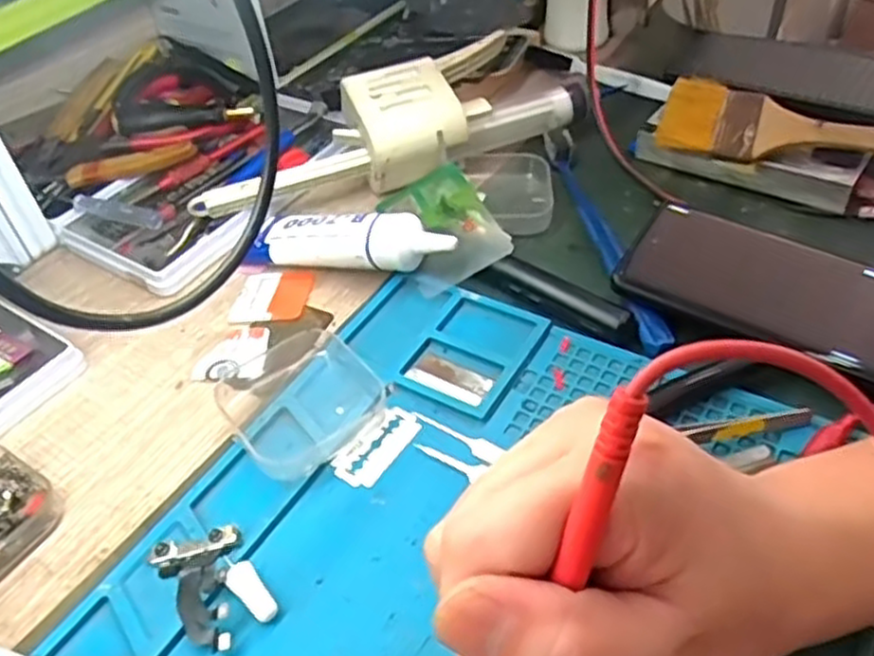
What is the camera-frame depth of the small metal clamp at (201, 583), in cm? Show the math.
Edges: (170, 540), (228, 651)
Actual size parallel to the image plane ≈ 4.7 cm
Apparent size = sqrt((228 - 170)^2 + (651 - 540)^2) = 125 px
Focal length ≈ 750 px
Distance from the camera = focal length * actual size / apparent size = 750 * 4.7 / 125 = 28.2 cm
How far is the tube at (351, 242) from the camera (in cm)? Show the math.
Edges: (253, 242), (457, 242)
Actual size parallel to the image plane ≈ 10.9 cm
Apparent size = 457 - 253 = 204 px
Distance from the camera = focal length * actual size / apparent size = 750 * 10.9 / 204 = 40.1 cm
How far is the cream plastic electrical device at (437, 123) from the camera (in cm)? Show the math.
Edges: (368, 155), (581, 76)
Actual size parallel to the image plane ≈ 14.1 cm
Apparent size = sqrt((581 - 368)^2 + (155 - 76)^2) = 227 px
Distance from the camera = focal length * actual size / apparent size = 750 * 14.1 / 227 = 46.6 cm
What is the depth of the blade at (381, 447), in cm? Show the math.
Edges: (407, 411), (344, 482)
Actual size parallel to the image plane ≈ 4.1 cm
Apparent size = sqrt((407 - 344)^2 + (482 - 411)^2) = 95 px
Distance from the camera = focal length * actual size / apparent size = 750 * 4.1 / 95 = 32.4 cm
